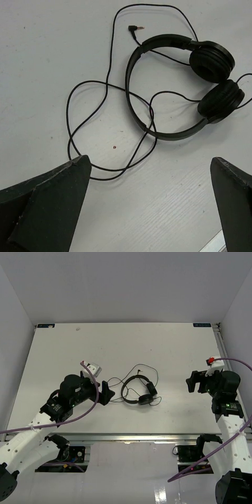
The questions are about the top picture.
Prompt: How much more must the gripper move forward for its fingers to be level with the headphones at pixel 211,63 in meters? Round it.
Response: 0.20 m

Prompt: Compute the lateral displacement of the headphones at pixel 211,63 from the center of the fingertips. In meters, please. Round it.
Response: Right 0.08 m

